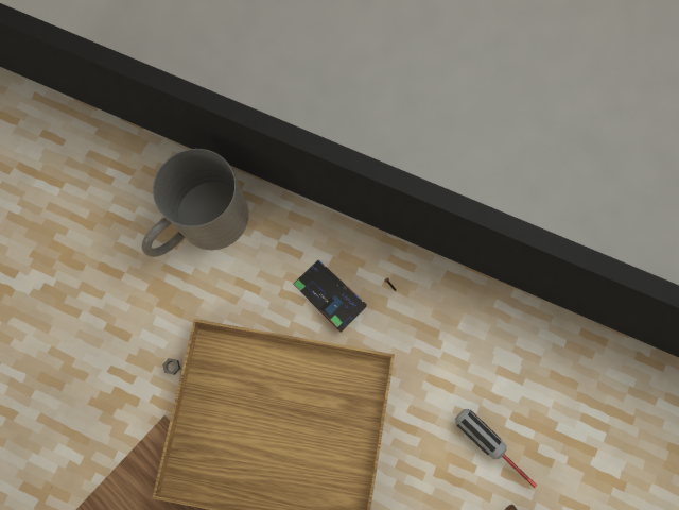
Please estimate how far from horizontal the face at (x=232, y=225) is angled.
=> approximately 89°
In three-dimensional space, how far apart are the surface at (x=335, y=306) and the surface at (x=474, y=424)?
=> approximately 0.192 m
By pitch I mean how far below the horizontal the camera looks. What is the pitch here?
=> approximately 76°
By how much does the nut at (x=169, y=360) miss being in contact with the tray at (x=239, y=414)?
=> approximately 0.007 m
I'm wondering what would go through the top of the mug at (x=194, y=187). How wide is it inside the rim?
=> approximately 0.082 m
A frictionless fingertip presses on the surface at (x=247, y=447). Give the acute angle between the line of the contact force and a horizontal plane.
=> approximately 90°
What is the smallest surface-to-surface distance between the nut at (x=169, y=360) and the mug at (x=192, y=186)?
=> approximately 0.111 m
